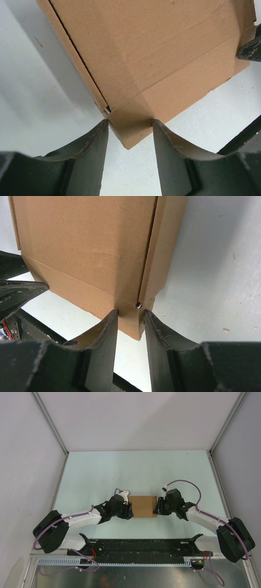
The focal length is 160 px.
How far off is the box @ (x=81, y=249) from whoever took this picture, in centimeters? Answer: 14.5 centimeters
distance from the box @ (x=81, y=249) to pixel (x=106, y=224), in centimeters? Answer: 3.7 centimeters
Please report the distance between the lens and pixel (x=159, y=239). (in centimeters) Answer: 11.2 centimeters
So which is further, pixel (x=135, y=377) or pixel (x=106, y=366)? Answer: Pixel (x=135, y=377)
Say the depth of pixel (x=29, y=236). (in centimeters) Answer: 18.2 centimeters
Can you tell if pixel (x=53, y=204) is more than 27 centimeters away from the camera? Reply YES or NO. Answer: NO
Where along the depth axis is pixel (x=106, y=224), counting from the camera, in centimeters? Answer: 12.1 centimeters
